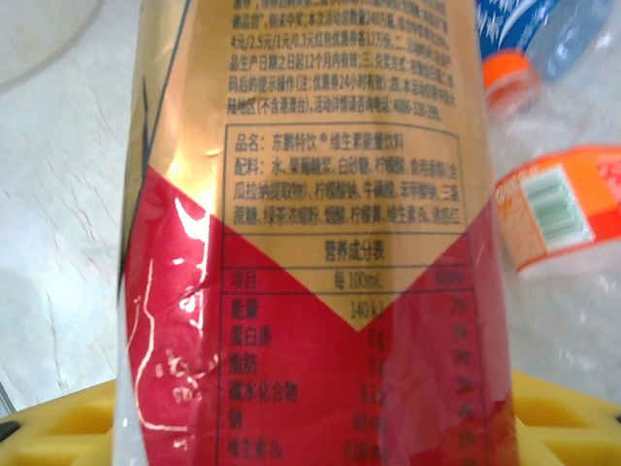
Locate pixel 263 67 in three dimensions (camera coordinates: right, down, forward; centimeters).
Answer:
(-0.6, -2.5, 5.6)

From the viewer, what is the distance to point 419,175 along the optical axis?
55 millimetres

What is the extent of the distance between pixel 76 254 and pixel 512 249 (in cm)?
23.4

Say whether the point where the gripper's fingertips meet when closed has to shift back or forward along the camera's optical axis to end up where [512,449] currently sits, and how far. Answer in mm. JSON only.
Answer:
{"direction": "back", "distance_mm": 37}

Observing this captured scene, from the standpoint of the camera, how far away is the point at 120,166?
0.247 m

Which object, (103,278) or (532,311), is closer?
(532,311)

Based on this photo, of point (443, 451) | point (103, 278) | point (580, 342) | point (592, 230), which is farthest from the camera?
point (103, 278)

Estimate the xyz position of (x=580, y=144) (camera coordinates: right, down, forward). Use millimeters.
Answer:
(160, -53, 220)

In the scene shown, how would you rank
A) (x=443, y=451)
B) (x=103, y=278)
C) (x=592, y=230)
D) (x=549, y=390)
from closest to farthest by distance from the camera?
(x=443, y=451), (x=549, y=390), (x=592, y=230), (x=103, y=278)

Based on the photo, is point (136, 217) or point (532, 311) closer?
point (136, 217)

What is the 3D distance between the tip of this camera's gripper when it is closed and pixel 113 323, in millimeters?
153

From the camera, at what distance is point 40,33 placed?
11.01 inches

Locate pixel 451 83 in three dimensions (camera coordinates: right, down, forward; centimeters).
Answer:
(2.3, -2.4, 6.1)

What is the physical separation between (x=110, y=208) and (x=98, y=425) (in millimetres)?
197

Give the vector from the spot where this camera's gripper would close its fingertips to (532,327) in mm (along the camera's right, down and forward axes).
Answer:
(107, 10, 89)

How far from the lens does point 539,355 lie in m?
0.176

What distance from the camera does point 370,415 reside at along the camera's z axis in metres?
0.048

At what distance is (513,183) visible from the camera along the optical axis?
0.165m

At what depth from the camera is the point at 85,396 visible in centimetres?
7.0

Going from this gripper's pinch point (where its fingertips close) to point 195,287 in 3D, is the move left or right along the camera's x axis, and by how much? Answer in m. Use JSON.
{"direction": "left", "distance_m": 0.016}

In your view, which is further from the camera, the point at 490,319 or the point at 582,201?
the point at 582,201

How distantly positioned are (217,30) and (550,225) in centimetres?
14.9

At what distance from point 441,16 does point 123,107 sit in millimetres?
261

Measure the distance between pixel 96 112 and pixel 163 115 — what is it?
0.848 feet

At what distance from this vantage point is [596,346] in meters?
0.175

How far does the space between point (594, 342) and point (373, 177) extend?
0.606 feet

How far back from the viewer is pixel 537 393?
69 millimetres
